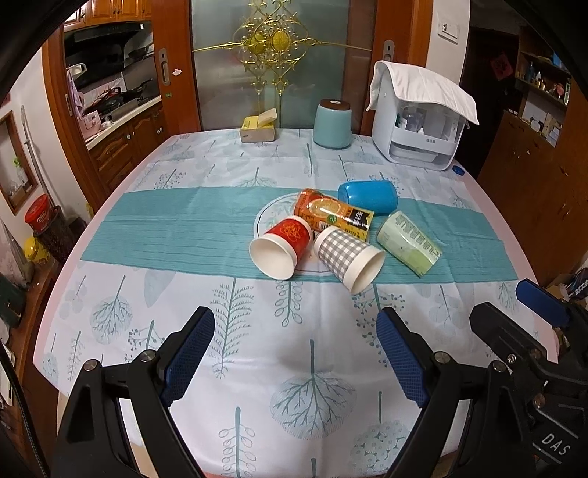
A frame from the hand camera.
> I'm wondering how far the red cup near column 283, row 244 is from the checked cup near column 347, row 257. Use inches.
3.3
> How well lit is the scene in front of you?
Bright and evenly lit
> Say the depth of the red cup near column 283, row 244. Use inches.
11.2
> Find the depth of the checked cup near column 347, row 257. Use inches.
11.0
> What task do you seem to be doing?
Picking up or sorting cups
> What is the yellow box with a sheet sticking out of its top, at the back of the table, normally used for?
It is normally used for dispensing tissues.
